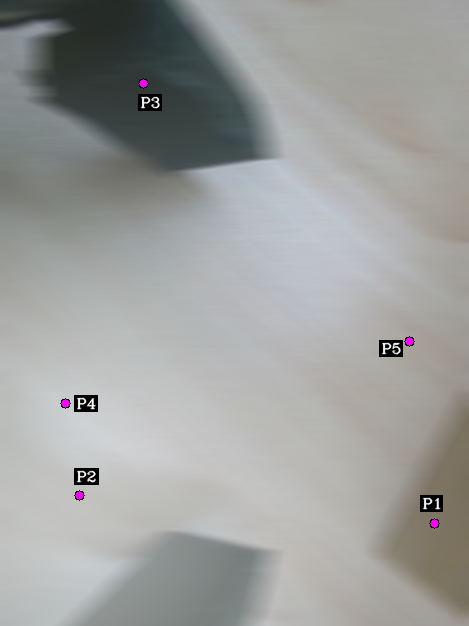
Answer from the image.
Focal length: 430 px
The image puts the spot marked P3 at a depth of 0.06 m.
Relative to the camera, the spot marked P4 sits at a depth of 0.09 m.
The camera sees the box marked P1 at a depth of 0.11 m.
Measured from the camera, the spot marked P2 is 0.09 m away.
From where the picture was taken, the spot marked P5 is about 0.13 m away.
